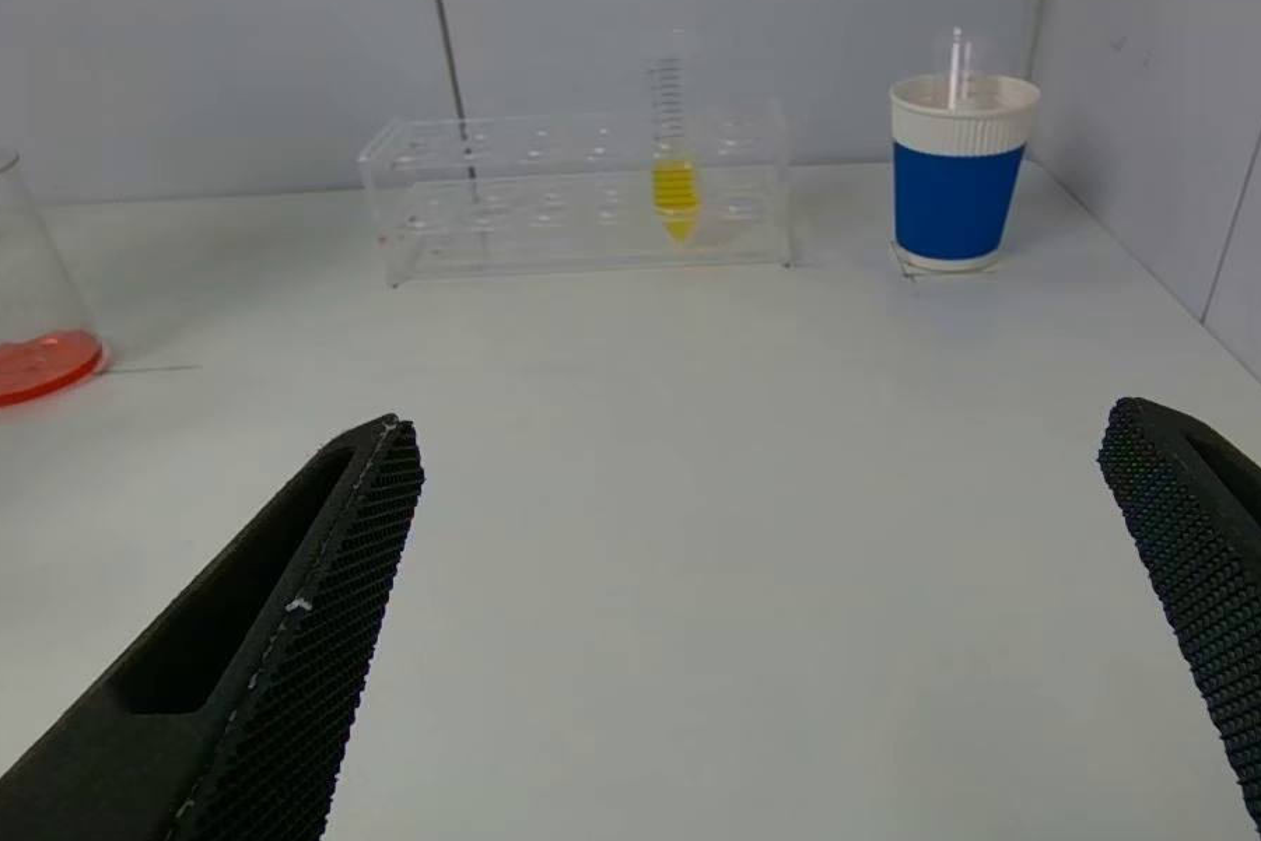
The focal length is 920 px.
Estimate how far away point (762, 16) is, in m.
0.614
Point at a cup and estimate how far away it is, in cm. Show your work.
Location: (960, 144)
Edges: (964, 87), (964, 269)
Size in pixels = 269 - 87 = 182 px
True size ≈ 9.9 cm
Depth = focal length * true size / size in pixels = 920 * 9.9 / 182 = 50.0 cm
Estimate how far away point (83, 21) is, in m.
0.605
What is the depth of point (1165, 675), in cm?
27.8
